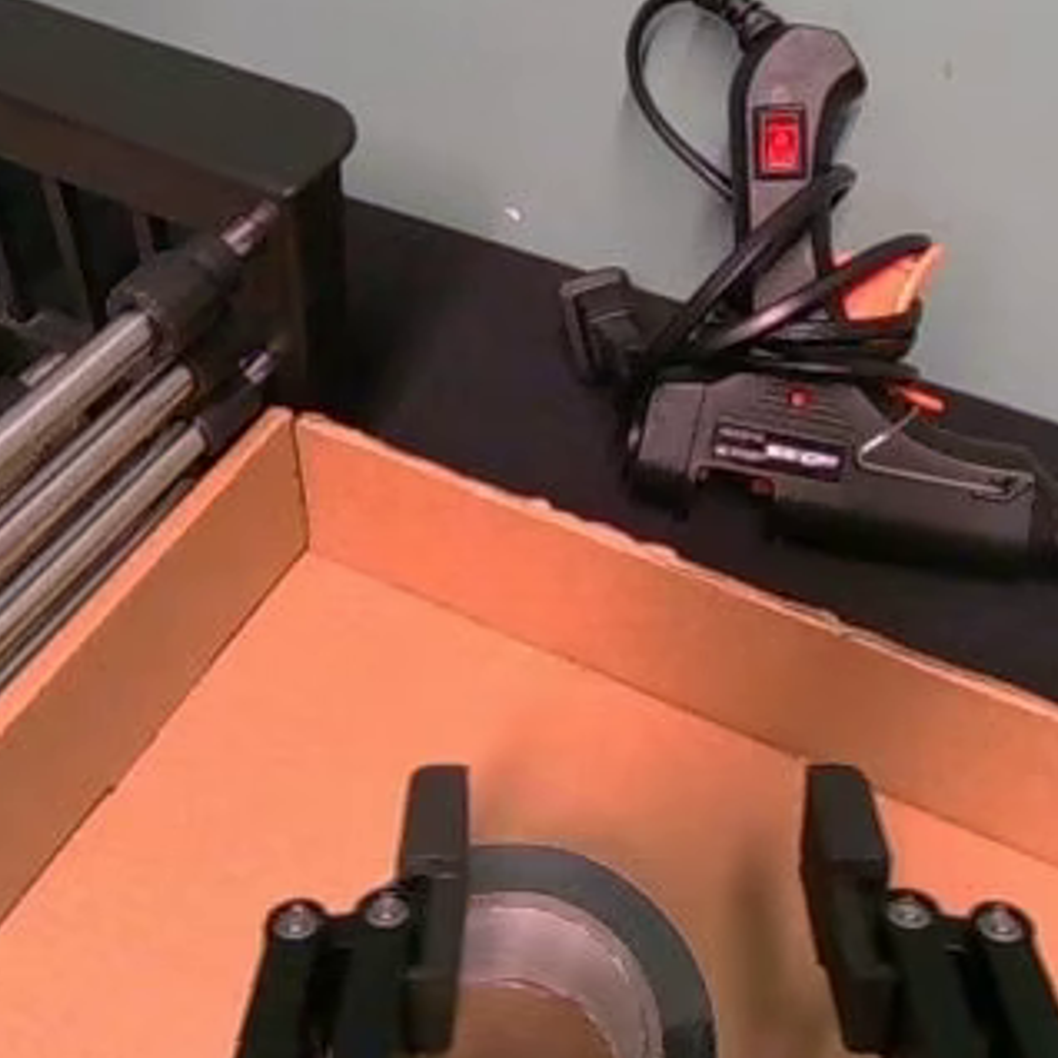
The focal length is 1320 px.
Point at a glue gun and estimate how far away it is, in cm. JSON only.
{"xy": [903, 487], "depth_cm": 27.7}
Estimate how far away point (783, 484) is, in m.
0.281
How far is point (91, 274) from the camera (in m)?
0.281
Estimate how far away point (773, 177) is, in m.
0.276
